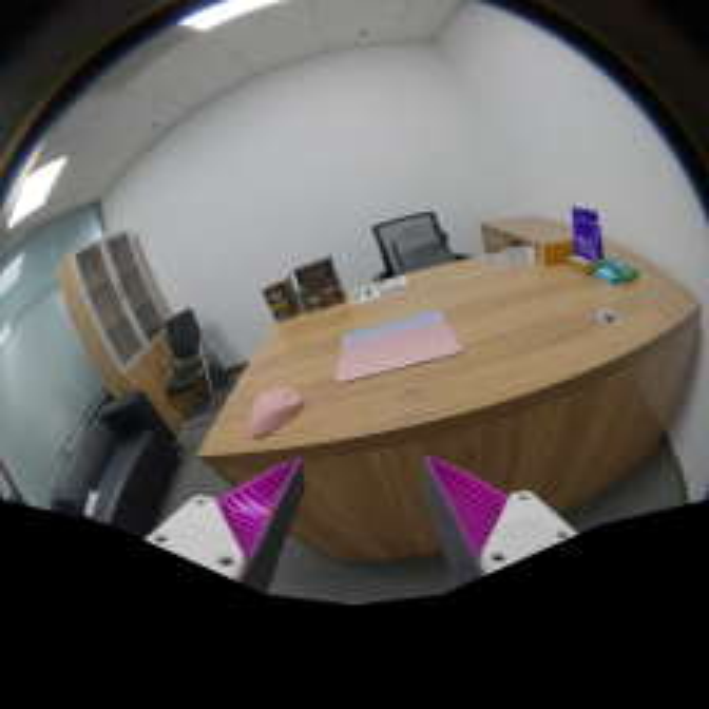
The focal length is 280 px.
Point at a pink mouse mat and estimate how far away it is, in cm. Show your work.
Location: (400, 349)
Edges: (341, 358), (451, 330)
Span in pixels = √((451 - 341)² + (358 - 330)²) = 114 px
Actual span ≈ 25.7 cm
Distance = focal length × actual span / span in pixels = 280 × 25.7 / 114 = 63.1 cm
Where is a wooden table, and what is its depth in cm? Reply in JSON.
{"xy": [476, 365], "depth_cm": 46.5}
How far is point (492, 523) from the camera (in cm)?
7.8
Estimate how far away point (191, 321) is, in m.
2.03
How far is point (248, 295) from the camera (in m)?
2.26
